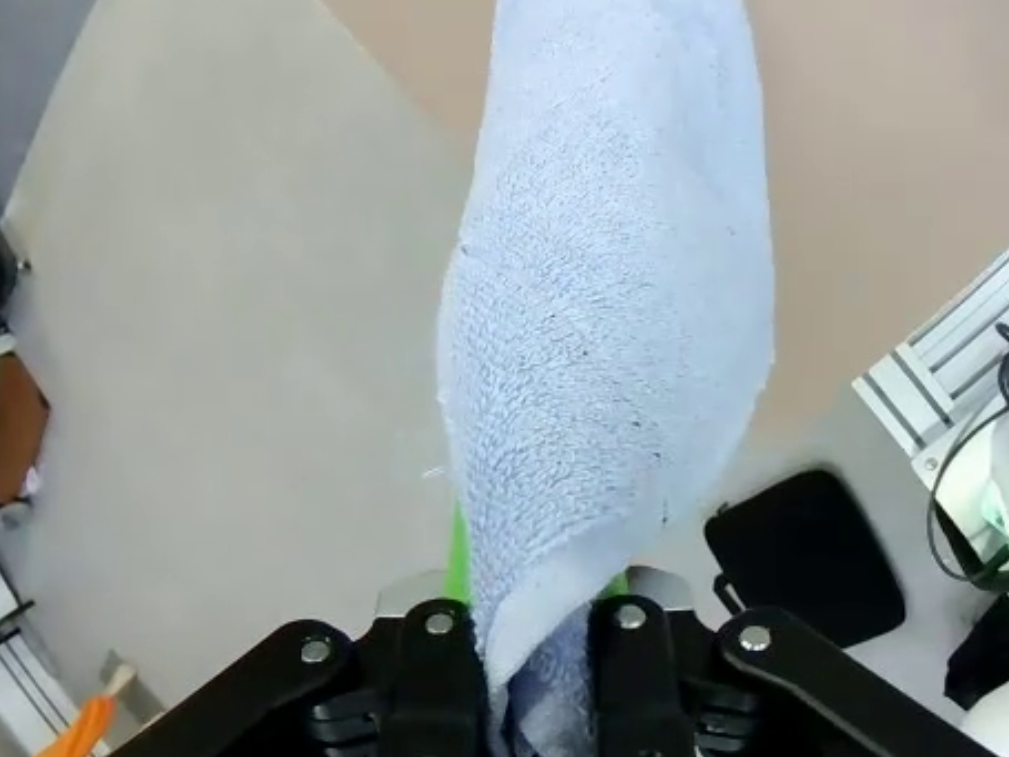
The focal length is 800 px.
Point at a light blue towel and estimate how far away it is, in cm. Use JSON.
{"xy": [615, 285], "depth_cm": 14.0}
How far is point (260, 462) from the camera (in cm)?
193.7
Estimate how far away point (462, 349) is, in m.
0.140
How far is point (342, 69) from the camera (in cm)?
156.4
